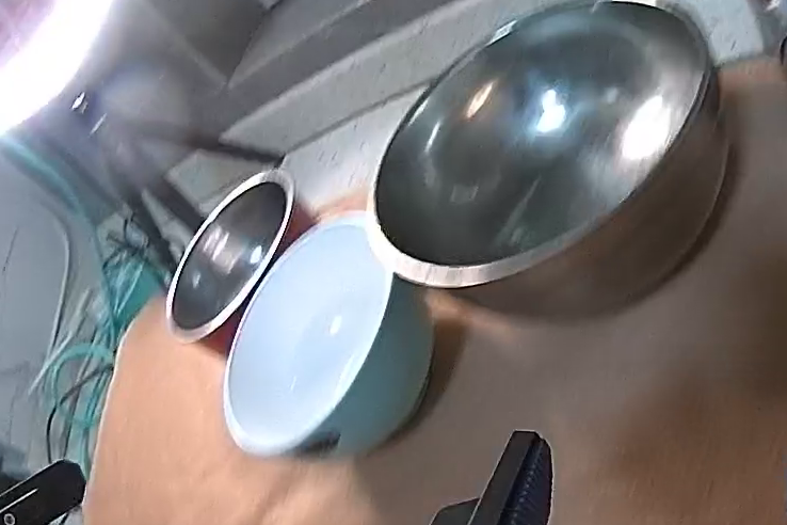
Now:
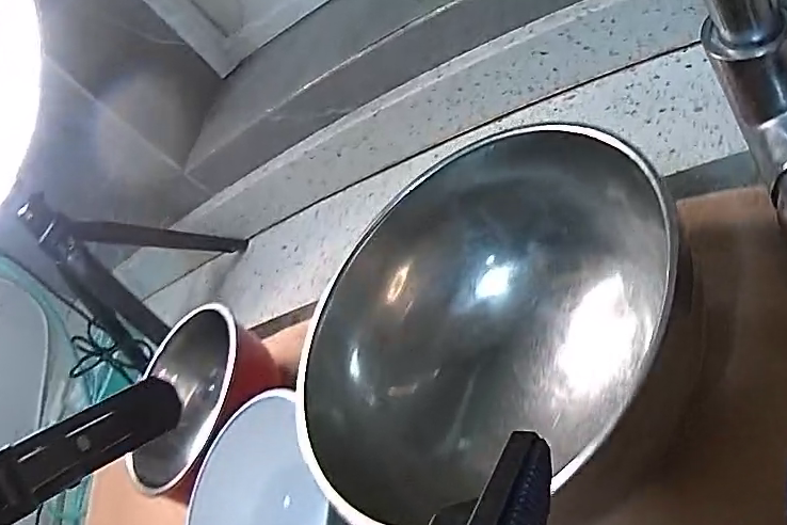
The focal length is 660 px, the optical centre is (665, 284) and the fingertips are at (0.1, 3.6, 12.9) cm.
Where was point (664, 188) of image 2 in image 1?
[700, 36]
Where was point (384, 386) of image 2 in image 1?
[450, 191]
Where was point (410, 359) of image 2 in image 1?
[475, 170]
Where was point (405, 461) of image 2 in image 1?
[468, 248]
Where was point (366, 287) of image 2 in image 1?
[437, 116]
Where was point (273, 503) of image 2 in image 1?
[319, 332]
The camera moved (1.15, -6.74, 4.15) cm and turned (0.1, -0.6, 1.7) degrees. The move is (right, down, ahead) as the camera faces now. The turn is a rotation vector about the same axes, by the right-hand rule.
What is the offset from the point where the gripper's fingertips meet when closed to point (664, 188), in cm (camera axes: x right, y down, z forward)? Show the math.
Same point in image 1: (700, 36)
Lens distortion: too large to triangulate
Estimated depth ~ 18.2 cm
Right of the camera = (x - centre x) * depth / focal length = (664 - 665) * 18.2 / 660 = 0.0 cm
Down from the camera = (y - centre y) * depth / focal length = (188 - 284) * 18.2 / 660 = -2.6 cm
Offset = (right, down, depth) - fingertips = (0.0, -2.6, 18.2) - (0.1, 3.6, 12.9) = (-0.1, -6.2, 5.3) cm
If I closed now, would that point be between the fingertips? no
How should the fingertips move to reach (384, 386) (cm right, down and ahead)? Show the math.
Same point in image 1: (450, 191)
Lens distortion: large, but it has little effect on this depth
Corrected for the turn = (450, 191) rotated by (-0.1, 0.6, -1.7) degrees = (455, 199)
Parallax in y = 199 - 386 = -187 px
Pixels from centre = 199 - 284 = -85 px
Depth = (focal length * move down - pixels from centre * move ahead) / parallax = (660 * (-6.74) - (-85) * 4.15) / (-187) = (-4448.4 - (-352.75)) / (-187) = -4095.65 / (-187) = 21.9 cm
Right of the camera ~ -10.1 cm
Down from the camera ~ 3.7 cm
Offset = (right, down, depth) - fingertips = (-10.1, 3.7, 21.9) - (0.1, 3.6, 12.9) = (-10.2, 0.1, 9.0) cm
If I closed now, would that point be between the fingertips? no
